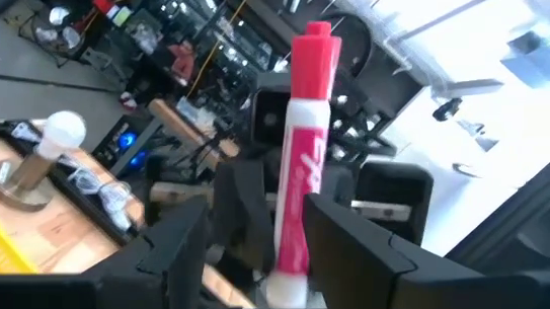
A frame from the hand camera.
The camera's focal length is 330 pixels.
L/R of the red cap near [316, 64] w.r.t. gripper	right
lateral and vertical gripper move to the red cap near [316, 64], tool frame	right by 0.024 m and up by 0.044 m
